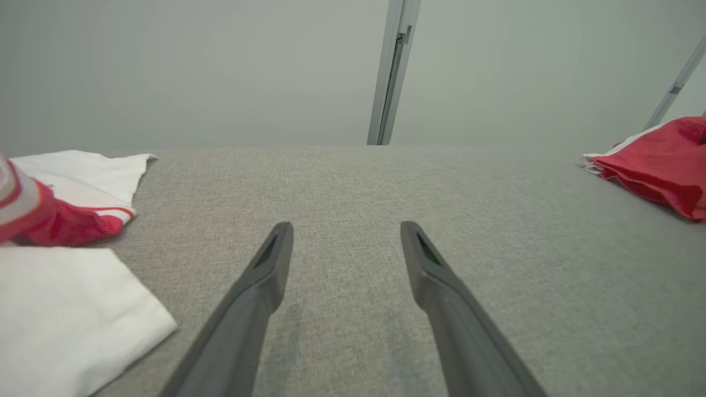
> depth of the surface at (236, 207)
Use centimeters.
18.9
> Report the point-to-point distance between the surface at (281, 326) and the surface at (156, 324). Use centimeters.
4.9
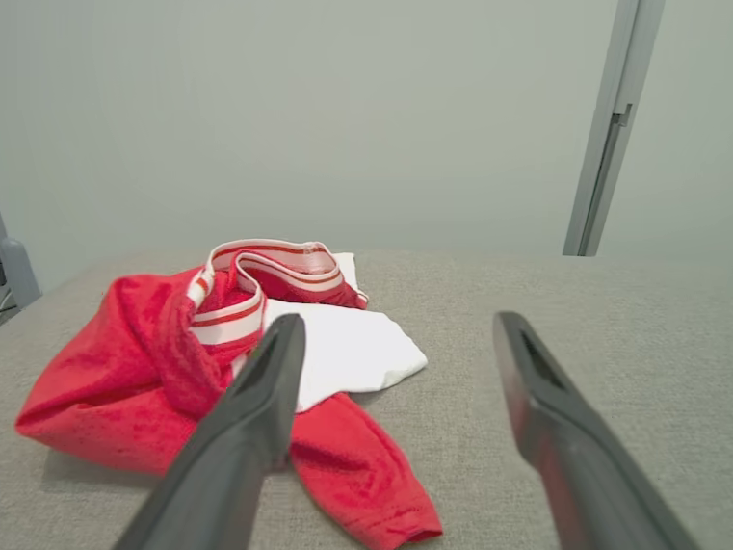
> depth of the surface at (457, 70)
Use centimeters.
70.2
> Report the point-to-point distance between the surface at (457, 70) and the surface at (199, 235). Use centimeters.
49.4
